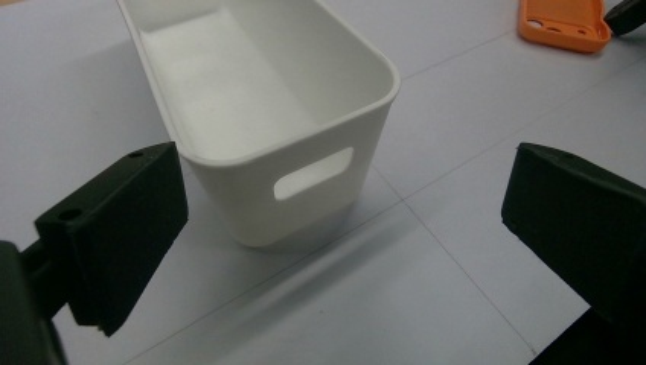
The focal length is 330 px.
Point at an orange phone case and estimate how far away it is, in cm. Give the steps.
Position in the image: (559, 23)
Opposite edges: (518, 26), (607, 26)
Size in the image = 607 − 518 = 89 px
Real size ≈ 8.3 cm
Distance from the camera = focal length × real size / size in the image = 330 × 8.3 / 89 = 30.8 cm
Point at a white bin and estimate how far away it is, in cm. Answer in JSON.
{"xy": [275, 85], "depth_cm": 27.0}
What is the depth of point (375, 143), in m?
0.162
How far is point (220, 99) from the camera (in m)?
0.263
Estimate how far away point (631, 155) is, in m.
0.241
